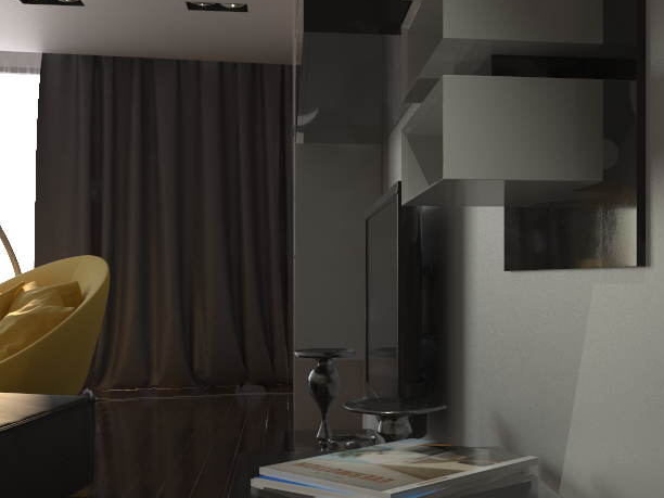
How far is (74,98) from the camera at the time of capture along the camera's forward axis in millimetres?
7404

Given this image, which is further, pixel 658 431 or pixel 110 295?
pixel 110 295

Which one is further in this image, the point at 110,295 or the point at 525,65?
the point at 110,295

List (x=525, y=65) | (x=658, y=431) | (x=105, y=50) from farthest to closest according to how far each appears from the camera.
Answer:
1. (x=105, y=50)
2. (x=525, y=65)
3. (x=658, y=431)

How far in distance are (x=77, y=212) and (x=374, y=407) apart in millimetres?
5710

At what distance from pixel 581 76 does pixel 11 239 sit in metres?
6.95

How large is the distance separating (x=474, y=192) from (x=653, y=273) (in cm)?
38

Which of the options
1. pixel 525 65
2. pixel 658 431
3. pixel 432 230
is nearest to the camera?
pixel 658 431

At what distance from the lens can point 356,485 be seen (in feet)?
3.95

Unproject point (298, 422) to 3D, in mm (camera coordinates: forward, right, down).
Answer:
(5354, -184, 974)

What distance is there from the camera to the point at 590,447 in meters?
1.31

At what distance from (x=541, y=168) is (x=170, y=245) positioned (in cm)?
635

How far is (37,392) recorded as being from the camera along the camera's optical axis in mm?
5084

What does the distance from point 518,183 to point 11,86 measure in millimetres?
7060

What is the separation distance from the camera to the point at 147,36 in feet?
21.9

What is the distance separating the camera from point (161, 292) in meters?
7.47

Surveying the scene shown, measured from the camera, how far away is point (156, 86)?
7423 millimetres

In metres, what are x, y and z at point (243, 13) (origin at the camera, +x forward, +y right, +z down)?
(6.05, -0.54, -1.45)

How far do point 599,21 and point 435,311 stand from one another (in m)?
1.54

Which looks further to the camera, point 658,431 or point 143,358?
point 143,358

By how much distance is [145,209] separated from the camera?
7.49 meters

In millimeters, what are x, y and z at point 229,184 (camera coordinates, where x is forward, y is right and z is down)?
(7603, -793, -497)

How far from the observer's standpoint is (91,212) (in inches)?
290
